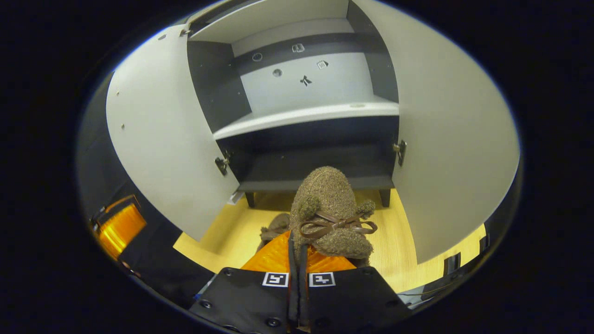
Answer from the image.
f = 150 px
[request] Could you estimate how far the spot at (x=382, y=95) is from the camera (centimetres)?
[reply] 32.8
[request] Could you estimate how far the spot at (x=297, y=121) is from the camera (centimetres)?
[reply] 26.9
[request] Could you estimate how far the spot at (x=217, y=113) is from the camera (centimetres)?
[reply] 37.6
